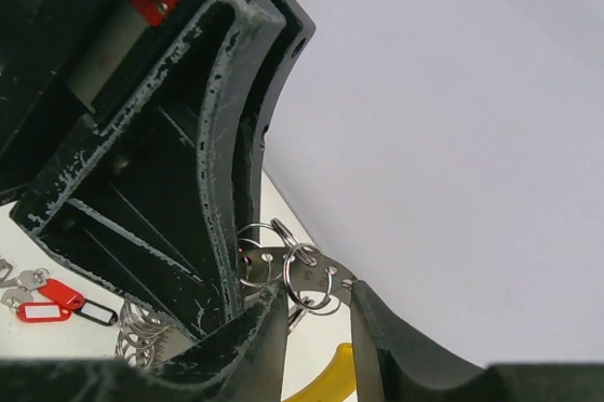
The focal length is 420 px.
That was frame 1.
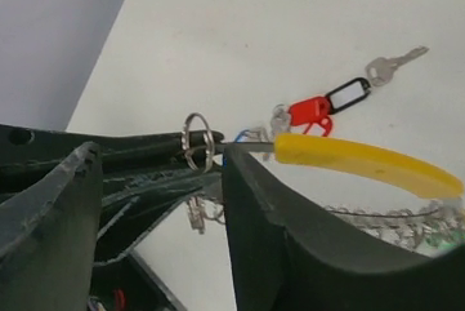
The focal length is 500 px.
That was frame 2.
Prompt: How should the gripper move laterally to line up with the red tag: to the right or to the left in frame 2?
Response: Right

